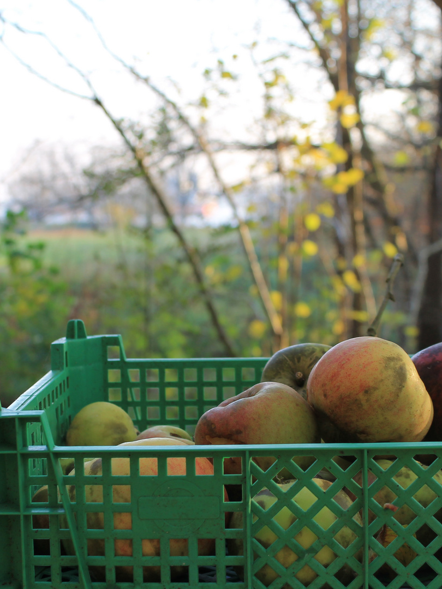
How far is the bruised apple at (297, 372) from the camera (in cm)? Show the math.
Edge pixels: (329, 345), (303, 397)
True size: about 17.2 cm
Size in the image = sqrt((329 - 303)^2 + (397 - 345)^2) = 58 px
Focal length: about 670 px
Depth = focal length * true size / size in the image = 670 * 17.2 / 58 = 198.7 cm
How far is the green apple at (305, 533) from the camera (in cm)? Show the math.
Edge pixels: (252, 519), (360, 519)
True size: about 21.7 cm
Size in the image = 360 - 252 = 108 px
Depth = focal length * true size / size in the image = 670 * 21.7 / 108 = 134.6 cm
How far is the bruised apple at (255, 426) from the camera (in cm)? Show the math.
Edge pixels: (196, 444), (306, 400)
True size: about 28.1 cm
Size in the image = sqrt((306 - 196)^2 + (444 - 400)^2) = 118 px
Depth = focal length * true size / size in the image = 670 * 28.1 / 118 = 159.6 cm
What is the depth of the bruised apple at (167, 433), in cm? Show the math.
Edge pixels: (135, 438), (192, 440)
True size: about 16.1 cm
Size in the image = sqrt((192 - 135)^2 + (440 - 438)^2) = 57 px
Depth = focal length * true size / size in the image = 670 * 16.1 / 57 = 189.2 cm
